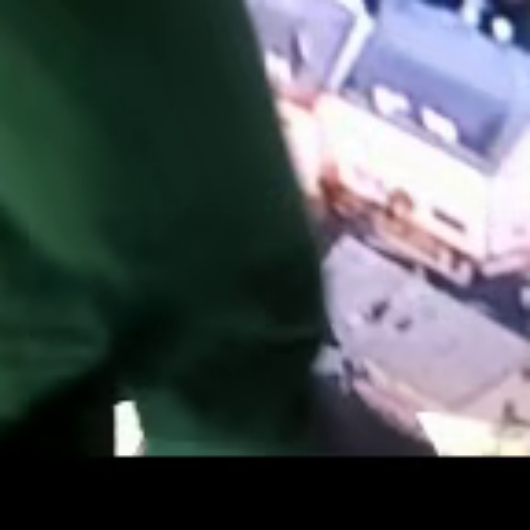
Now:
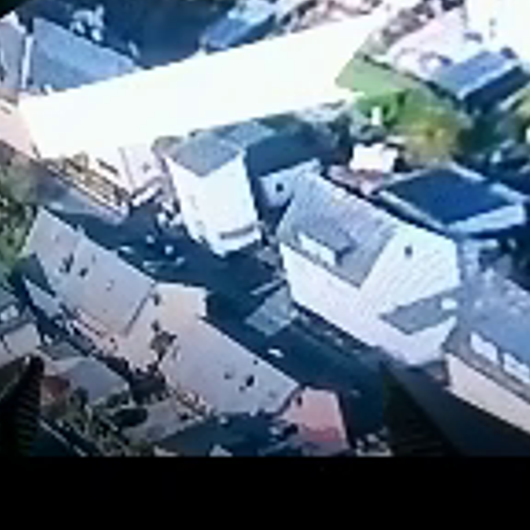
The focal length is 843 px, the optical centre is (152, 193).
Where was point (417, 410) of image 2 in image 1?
on the gripper
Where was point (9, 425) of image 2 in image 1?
on the gripper
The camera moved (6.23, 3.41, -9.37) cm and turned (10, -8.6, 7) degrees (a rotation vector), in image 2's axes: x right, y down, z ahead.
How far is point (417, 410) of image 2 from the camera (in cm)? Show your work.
Same point in image 1: it moves with the camera, so can't triangulate
Depth by eye ≈ 13.8 cm
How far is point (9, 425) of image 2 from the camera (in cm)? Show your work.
Same point in image 1: it moves with the camera, so can't triangulate
Depth by eye ≈ 14.7 cm
